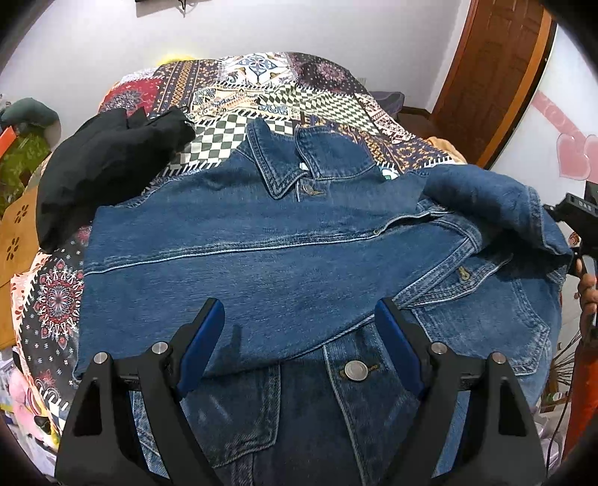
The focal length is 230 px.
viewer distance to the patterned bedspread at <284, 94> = 422 millimeters
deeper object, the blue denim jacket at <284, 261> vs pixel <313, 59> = Pixel <313, 59>
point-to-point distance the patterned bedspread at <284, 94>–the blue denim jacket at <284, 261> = 407 millimeters
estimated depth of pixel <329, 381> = 129 millimeters
